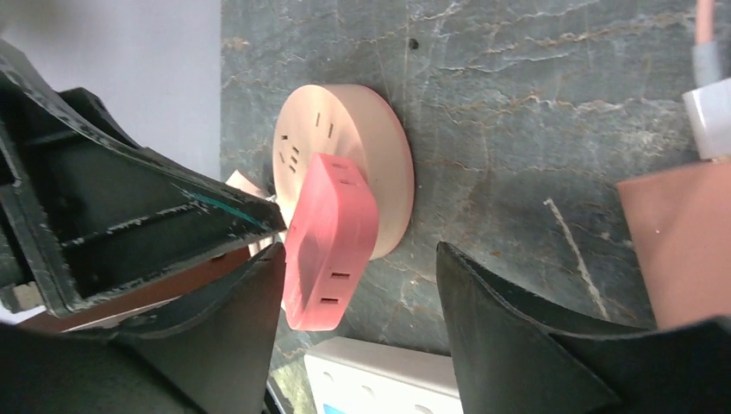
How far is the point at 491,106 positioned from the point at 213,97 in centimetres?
35.0

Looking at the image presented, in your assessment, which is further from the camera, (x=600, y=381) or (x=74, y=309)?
(x=74, y=309)

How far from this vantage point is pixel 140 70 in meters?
0.386

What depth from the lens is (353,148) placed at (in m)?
0.170

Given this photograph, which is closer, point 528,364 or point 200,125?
point 528,364

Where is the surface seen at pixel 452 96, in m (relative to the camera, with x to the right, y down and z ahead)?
(0.038, -0.047, 0.156)

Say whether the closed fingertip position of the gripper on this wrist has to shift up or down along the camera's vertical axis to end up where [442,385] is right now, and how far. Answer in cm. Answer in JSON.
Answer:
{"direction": "down", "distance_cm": 5.5}

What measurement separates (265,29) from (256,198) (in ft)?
0.573

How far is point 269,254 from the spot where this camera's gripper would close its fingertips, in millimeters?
38

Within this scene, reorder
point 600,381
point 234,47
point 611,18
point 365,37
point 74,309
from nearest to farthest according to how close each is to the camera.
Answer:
1. point 600,381
2. point 611,18
3. point 74,309
4. point 365,37
5. point 234,47

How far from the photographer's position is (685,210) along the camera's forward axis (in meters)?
0.080

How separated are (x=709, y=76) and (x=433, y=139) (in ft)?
0.322

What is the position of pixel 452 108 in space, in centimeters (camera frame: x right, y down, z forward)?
(3.7, -4.2, 15.8)

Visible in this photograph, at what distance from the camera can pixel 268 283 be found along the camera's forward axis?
4.80 inches

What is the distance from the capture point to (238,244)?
0.164 meters

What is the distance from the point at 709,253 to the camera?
7.8cm

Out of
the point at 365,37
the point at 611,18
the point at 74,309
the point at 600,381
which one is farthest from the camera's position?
the point at 365,37

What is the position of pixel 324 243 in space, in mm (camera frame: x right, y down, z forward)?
(-14, 12, 131)

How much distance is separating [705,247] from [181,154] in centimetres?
49.0

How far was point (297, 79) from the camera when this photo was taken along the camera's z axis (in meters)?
0.256

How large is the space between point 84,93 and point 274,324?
0.485 feet

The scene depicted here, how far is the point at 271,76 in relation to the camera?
28.5 cm

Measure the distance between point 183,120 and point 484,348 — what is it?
445 millimetres

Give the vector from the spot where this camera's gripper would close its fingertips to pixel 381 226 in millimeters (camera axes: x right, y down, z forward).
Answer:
(10, -9, 28)

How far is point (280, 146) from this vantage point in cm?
22.7

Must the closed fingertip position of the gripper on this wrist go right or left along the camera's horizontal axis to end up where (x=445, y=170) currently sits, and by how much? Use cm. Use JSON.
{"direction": "right", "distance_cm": 3.8}

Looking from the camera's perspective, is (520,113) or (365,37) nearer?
(520,113)
